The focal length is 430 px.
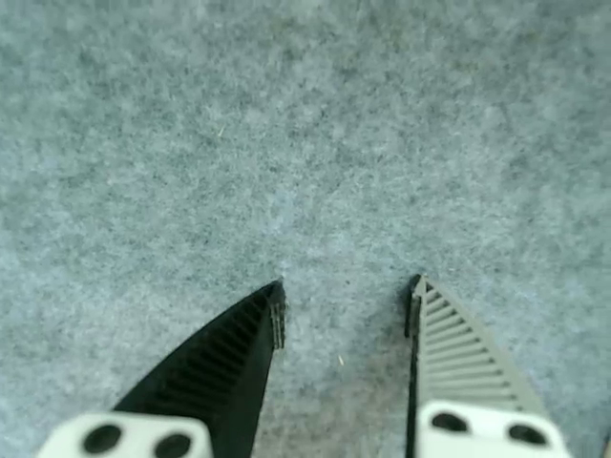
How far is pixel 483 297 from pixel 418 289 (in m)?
0.045

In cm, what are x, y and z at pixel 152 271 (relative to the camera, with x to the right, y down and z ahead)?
(-5.2, 1.6, 15.0)

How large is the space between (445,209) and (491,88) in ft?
0.131

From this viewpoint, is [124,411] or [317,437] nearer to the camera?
[124,411]

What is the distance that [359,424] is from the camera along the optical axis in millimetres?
163

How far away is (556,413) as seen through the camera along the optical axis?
0.158 metres

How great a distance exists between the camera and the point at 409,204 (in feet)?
0.470

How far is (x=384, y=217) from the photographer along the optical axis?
0.473 feet

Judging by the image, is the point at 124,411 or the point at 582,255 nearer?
the point at 124,411

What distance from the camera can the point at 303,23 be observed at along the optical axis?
131 millimetres

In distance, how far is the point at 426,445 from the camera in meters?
0.067

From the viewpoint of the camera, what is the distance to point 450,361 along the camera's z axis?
87 millimetres

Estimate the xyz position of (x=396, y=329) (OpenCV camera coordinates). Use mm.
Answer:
(34, 37, 153)

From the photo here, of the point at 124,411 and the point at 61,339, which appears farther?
the point at 61,339

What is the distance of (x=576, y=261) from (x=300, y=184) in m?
0.097

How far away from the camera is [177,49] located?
13.4cm

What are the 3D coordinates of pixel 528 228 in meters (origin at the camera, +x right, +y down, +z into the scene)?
(0.075, 0.001, 0.144)

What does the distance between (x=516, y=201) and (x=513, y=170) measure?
11mm

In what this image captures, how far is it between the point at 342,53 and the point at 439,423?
0.348ft

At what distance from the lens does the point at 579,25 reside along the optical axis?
0.421 feet
